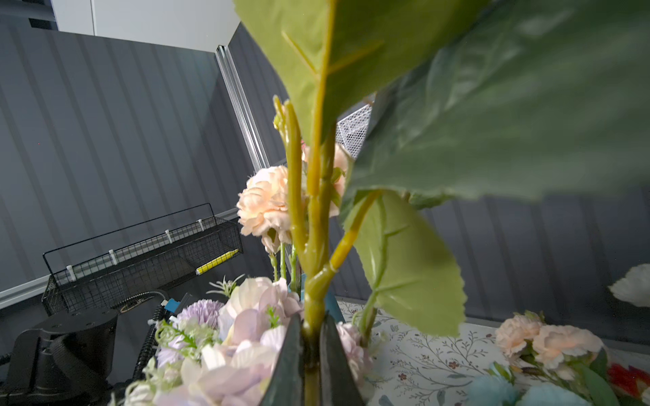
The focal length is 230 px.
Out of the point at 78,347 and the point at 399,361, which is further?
the point at 399,361

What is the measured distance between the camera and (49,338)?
22.5 cm

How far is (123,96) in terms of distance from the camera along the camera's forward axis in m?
0.640

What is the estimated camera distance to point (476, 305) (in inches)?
19.46

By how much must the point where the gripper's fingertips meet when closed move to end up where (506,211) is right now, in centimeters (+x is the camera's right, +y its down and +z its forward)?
(35.2, -2.6, 31.7)

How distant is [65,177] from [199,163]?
305 mm

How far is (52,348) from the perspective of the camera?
21.7cm

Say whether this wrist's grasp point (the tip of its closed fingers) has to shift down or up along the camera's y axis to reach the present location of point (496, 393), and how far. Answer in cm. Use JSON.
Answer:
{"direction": "down", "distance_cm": 17.5}

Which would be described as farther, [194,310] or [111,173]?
[111,173]

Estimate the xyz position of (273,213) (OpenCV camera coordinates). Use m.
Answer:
(-0.033, 0.013, 0.190)

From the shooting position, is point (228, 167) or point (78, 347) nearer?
point (78, 347)

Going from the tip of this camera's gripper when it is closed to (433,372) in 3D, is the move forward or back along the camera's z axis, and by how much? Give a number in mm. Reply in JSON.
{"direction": "forward", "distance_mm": 303}

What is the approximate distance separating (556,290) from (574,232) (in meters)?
0.104

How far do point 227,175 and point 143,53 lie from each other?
16.23 inches

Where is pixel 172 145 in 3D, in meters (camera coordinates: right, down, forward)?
(-0.431, -0.150, 0.701)

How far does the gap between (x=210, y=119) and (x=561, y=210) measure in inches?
35.63

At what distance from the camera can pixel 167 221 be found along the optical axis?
65.8 centimetres

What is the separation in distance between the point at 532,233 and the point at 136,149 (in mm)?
928

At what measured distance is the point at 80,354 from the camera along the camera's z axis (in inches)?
9.14

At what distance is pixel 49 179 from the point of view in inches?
20.62

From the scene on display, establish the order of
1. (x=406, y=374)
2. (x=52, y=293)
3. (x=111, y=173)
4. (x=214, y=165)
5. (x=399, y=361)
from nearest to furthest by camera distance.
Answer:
(x=406, y=374) → (x=399, y=361) → (x=52, y=293) → (x=111, y=173) → (x=214, y=165)

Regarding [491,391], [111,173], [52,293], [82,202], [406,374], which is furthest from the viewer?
[111,173]

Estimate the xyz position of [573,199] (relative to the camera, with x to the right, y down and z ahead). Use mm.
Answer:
(401, 3, 350)

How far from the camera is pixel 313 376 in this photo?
6.5 centimetres

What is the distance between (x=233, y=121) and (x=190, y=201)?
323 mm

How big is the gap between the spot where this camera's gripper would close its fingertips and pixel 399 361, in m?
0.462

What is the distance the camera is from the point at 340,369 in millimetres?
65
